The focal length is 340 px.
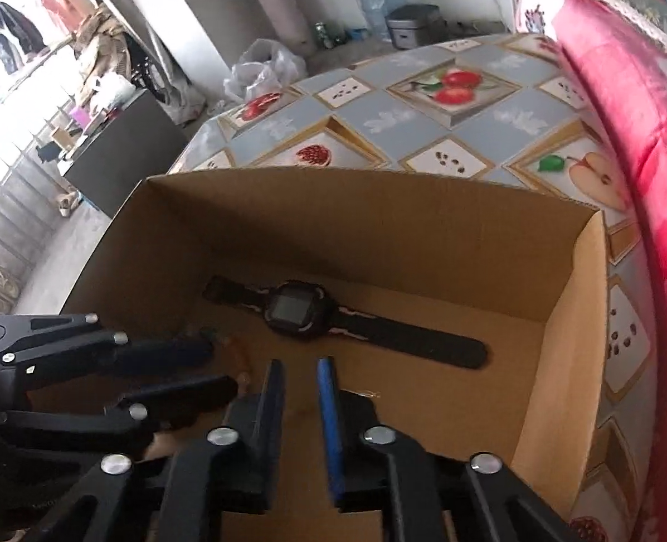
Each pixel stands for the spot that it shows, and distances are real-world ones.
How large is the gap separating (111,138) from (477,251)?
1567mm

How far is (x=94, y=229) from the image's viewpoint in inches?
60.75

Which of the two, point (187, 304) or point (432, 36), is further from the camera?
point (432, 36)

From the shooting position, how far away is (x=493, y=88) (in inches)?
12.87

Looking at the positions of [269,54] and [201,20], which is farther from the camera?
[269,54]

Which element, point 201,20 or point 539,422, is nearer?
point 539,422

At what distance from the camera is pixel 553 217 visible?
0.12m

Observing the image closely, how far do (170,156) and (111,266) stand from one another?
151.4 cm

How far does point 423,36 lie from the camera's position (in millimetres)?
1297

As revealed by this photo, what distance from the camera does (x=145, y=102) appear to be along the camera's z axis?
1243mm

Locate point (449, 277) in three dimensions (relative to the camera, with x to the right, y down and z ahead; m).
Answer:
(0.070, 0.004, 0.197)

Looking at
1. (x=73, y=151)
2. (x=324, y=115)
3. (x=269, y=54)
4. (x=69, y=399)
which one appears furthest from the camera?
(x=269, y=54)

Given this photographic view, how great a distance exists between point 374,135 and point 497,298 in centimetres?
22.9

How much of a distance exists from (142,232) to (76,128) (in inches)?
65.91

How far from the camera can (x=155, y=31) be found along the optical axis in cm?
131.1

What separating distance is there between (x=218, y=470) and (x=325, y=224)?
0.525ft

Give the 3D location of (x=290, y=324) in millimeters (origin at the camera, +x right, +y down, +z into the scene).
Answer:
(-30, 37, 236)

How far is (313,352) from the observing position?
0.762 feet

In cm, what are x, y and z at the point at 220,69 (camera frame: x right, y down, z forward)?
(-57.3, -108.4, 153.0)

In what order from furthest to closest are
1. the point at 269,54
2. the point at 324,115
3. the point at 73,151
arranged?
the point at 269,54
the point at 73,151
the point at 324,115

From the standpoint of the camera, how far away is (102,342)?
13.5cm

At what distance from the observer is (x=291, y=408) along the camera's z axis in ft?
0.71

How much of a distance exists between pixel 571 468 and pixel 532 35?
0.57 m
